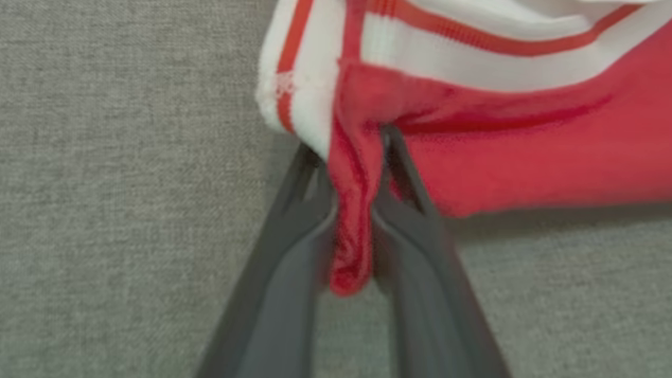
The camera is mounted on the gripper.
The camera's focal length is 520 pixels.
Operator: Where along the depth axis is the point at column 547, row 148, counting from the camera, in m?
Robot: 0.136 metres.
Operator: Where along the depth axis is the point at column 92, row 119, counting from the camera, in m?
Robot: 0.128 metres.
Operator: Where along the depth axis is the point at column 200, row 311, counting from the camera, in m?
Robot: 0.115 metres.
Operator: Where along the depth axis is the point at column 387, row 261, counting from the camera, in m?
Robot: 0.078 metres.
Operator: Where along the depth axis is the point at column 652, row 324, counting from the camera, in m?
Robot: 0.133 metres.
Operator: Where along the depth axis is the point at column 575, row 57, counting from the camera, in m?
Robot: 0.124 metres.
Operator: how far apart the point at column 652, row 324 and the point at column 387, row 261
I need it in m.
Robot: 0.093 metres.
Operator: What's the distance to the point at column 56, row 103 from the camera position, in m?
Robot: 0.128 metres.
